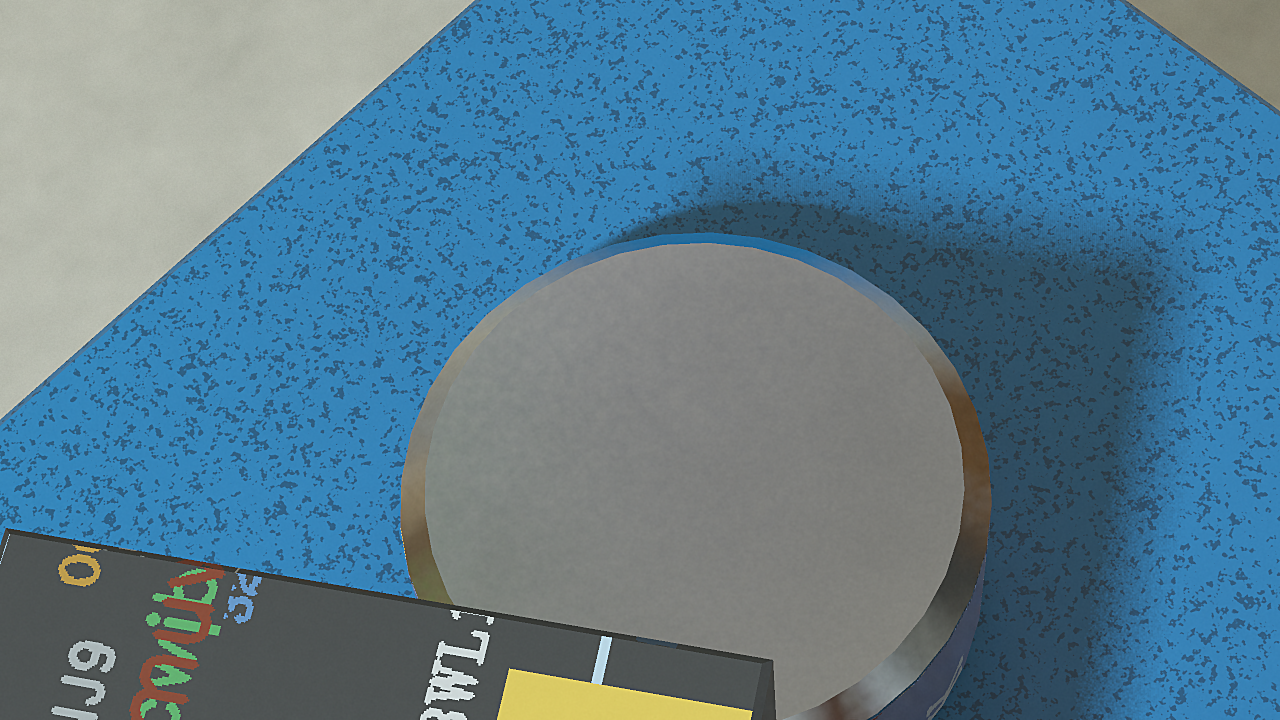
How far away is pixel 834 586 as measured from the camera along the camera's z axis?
0.421 metres

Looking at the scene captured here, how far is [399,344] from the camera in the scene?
482mm

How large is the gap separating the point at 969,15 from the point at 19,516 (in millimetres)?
176

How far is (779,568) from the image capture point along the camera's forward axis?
42.3cm

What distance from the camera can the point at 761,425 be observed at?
43.3 centimetres

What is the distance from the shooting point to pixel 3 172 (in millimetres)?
1524

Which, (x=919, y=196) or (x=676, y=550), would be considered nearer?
(x=676, y=550)

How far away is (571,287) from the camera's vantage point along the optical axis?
17.51 inches

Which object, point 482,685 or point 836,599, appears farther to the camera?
point 836,599

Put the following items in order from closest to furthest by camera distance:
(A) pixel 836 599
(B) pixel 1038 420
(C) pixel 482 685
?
(C) pixel 482 685, (A) pixel 836 599, (B) pixel 1038 420

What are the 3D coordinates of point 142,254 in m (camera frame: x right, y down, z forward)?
(-0.247, -0.052, 1.497)

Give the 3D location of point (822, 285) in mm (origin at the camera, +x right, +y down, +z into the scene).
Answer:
(27, -11, 443)

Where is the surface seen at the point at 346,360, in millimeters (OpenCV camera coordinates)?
(-47, 0, 481)

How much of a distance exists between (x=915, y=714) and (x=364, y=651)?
187 mm

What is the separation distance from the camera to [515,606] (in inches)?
16.63

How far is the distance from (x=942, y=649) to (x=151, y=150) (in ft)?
3.773

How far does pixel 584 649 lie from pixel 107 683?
0.134ft

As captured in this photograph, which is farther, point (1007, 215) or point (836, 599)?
point (1007, 215)

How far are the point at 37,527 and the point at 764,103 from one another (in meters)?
0.136

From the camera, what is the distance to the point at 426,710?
254 millimetres

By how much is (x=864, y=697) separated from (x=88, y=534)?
130mm

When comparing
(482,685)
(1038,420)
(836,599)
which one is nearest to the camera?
(482,685)

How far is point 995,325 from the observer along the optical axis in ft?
1.566
